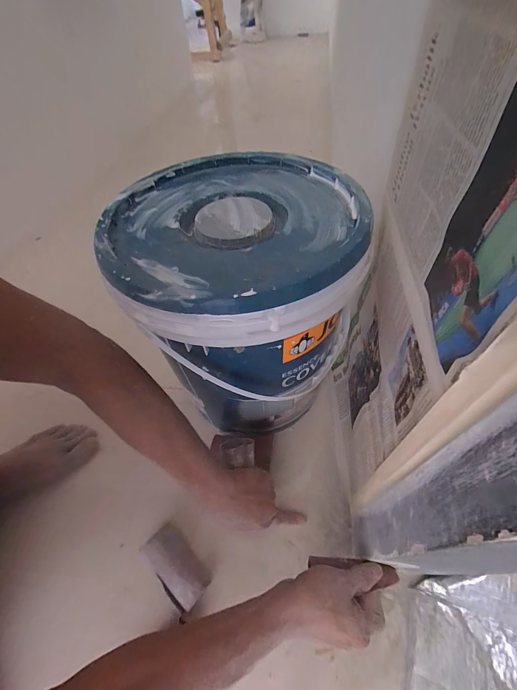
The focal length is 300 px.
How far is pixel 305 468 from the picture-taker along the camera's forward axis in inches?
19.77

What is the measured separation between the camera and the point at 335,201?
35.6cm

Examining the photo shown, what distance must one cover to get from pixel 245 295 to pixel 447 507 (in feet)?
0.656

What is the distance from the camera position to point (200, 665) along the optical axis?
25.7 cm

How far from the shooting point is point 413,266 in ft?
0.864

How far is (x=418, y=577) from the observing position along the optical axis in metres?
0.392

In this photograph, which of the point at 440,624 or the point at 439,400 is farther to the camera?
the point at 440,624

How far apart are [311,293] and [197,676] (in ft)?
1.100

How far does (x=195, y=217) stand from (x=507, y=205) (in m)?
0.297

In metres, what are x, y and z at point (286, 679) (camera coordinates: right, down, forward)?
(0.033, 0.389, 0.349)

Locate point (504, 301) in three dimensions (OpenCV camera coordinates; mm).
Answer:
(116, -21, 141)

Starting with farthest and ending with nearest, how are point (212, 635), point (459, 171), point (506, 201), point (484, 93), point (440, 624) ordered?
point (440, 624), point (212, 635), point (459, 171), point (484, 93), point (506, 201)

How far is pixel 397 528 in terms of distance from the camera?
26.4 cm

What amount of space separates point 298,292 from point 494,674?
1.567 ft

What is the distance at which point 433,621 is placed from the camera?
1.198 ft

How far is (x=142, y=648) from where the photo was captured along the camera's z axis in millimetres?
273

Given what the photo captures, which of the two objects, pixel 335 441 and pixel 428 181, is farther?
pixel 335 441

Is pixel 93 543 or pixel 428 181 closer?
pixel 428 181

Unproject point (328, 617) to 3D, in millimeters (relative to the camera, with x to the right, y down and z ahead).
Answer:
(69, 269, 295)

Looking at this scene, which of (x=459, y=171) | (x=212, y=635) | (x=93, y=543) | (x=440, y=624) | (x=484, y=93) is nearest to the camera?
(x=484, y=93)

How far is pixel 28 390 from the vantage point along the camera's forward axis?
605 mm

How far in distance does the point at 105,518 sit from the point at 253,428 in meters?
0.284

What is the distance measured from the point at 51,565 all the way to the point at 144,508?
13.9cm
